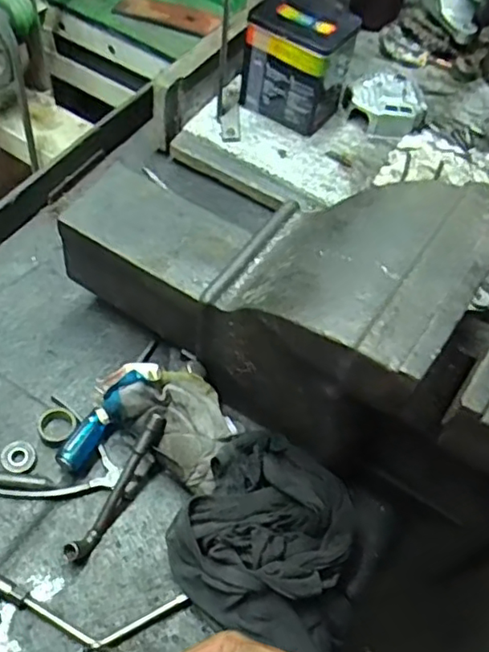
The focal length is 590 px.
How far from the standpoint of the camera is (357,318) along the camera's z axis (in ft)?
1.392

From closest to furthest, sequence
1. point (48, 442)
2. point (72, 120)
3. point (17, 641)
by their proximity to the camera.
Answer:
point (17, 641)
point (48, 442)
point (72, 120)

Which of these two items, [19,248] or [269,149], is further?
[269,149]

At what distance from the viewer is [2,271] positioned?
2.468 feet

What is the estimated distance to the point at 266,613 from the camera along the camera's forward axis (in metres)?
0.512

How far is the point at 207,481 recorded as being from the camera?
56.2 cm

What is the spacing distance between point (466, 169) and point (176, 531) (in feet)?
2.125

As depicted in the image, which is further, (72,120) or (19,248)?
(72,120)

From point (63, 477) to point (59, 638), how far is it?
160 millimetres

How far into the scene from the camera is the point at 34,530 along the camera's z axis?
1.866ft

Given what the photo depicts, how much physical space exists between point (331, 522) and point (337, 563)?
0.038 m

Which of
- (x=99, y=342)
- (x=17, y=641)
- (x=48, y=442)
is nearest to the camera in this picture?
(x=17, y=641)

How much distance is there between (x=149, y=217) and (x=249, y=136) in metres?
0.341

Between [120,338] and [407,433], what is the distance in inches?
14.06

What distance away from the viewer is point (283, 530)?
528 mm

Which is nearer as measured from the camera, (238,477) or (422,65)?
(238,477)

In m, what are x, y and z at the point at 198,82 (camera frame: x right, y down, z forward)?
(-0.067, -0.332, 0.879)

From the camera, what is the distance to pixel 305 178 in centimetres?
86.2

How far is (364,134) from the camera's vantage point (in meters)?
0.926

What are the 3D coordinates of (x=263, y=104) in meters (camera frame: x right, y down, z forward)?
(0.024, -0.311, 0.916)

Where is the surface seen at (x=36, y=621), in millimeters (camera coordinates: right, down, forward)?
(-195, 278, 513)

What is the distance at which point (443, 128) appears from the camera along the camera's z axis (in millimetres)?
950

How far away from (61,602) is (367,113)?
76.2 centimetres
